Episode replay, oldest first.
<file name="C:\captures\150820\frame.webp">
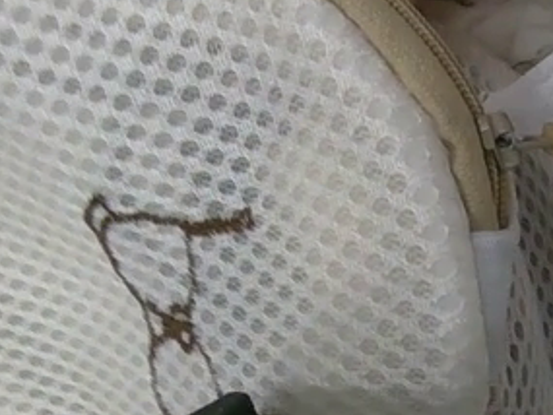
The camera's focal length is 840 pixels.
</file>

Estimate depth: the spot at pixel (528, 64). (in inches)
7.9
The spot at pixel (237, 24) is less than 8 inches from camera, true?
yes
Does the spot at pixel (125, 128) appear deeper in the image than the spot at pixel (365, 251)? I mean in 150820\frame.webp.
yes
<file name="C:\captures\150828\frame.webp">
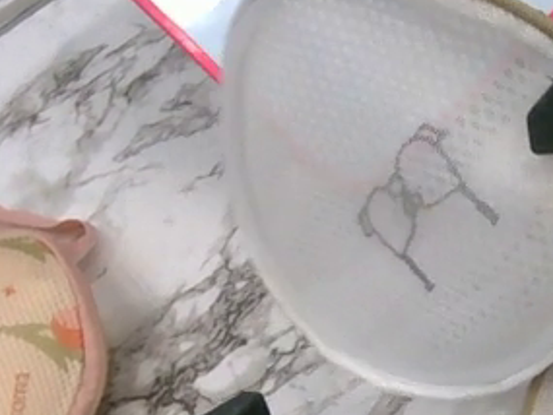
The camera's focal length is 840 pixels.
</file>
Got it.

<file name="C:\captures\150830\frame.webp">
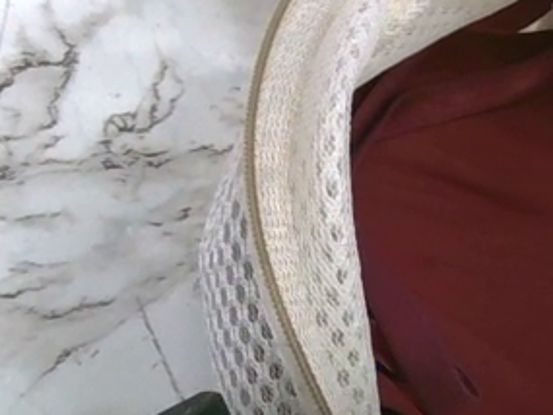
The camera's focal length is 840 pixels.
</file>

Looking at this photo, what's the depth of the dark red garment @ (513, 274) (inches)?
9.5
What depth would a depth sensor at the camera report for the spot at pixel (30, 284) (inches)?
9.3
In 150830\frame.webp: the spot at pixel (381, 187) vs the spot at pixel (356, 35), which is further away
spot at pixel (381, 187)
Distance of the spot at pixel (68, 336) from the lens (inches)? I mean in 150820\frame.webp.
7.3
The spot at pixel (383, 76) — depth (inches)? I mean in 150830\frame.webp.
8.9
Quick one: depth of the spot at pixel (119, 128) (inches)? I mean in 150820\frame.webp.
6.2
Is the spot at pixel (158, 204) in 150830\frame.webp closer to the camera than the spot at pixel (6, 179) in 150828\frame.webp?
yes
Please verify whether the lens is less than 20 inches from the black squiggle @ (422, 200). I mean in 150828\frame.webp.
yes
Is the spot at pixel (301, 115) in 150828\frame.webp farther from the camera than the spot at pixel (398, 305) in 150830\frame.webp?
yes
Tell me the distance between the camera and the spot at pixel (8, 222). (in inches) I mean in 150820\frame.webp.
7.2
